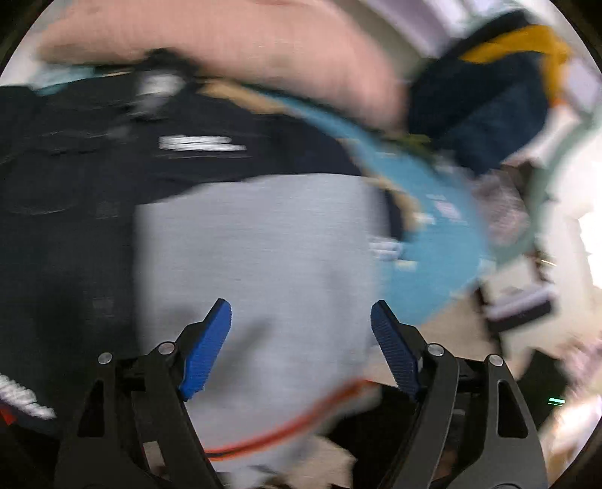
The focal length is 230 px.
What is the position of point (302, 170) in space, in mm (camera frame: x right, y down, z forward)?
(1, -96, 299)

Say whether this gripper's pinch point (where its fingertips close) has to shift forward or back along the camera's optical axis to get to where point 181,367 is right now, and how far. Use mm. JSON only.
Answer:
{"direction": "back", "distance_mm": 67}

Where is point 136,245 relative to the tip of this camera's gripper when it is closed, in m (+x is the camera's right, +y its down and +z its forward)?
(-0.157, -0.032, 0.047)

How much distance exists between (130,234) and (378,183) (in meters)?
0.426

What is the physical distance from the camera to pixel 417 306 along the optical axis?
37.6cm

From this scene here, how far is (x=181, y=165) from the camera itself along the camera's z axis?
0.233 m

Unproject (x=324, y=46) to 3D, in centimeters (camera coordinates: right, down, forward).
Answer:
(4.8, -40.7, 34.8)

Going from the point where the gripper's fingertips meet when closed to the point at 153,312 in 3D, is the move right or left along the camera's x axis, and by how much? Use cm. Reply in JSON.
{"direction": "left", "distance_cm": 12.4}

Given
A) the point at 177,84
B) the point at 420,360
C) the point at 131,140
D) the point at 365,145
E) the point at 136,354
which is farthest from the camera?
the point at 365,145

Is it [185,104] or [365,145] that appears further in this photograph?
[365,145]

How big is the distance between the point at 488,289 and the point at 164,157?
216.8 cm

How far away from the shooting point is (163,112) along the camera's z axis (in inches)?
9.84

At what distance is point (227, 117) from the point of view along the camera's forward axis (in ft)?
1.053

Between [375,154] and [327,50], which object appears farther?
[375,154]

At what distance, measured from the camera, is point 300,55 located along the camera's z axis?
348 mm

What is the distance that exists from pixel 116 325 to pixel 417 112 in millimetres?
703

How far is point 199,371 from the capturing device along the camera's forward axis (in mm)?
73

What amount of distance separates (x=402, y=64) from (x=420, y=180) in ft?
1.314

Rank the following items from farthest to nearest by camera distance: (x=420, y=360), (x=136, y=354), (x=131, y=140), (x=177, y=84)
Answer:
(x=177, y=84) > (x=131, y=140) > (x=136, y=354) > (x=420, y=360)

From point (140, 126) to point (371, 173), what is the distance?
438 mm

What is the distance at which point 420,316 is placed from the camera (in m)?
0.370

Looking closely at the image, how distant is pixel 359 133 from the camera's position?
1.848 feet

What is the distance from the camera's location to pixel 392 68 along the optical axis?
461mm

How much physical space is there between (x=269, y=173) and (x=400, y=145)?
61.8 centimetres

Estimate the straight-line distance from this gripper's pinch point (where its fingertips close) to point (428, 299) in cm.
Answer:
38.3

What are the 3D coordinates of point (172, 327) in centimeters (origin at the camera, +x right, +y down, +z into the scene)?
(-10.7, 7.0, 15.8)
